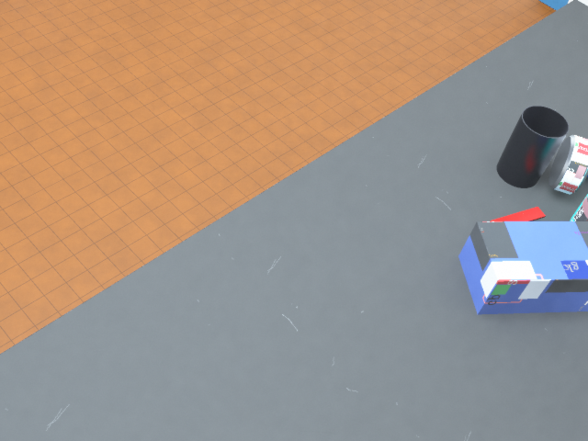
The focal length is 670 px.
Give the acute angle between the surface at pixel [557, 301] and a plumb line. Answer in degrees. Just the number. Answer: 0
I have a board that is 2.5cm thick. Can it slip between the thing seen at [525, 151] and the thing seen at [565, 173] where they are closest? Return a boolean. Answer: False
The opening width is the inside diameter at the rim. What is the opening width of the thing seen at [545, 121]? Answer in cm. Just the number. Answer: 6.6
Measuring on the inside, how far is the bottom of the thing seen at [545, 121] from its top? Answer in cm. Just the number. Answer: 10.1
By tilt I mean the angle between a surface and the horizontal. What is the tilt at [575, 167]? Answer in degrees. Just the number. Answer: 54
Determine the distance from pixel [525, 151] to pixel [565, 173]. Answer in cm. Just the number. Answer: 6.6
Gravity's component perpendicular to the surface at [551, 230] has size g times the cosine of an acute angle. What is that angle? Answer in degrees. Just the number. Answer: 0
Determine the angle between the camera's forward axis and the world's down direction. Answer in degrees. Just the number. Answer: 40
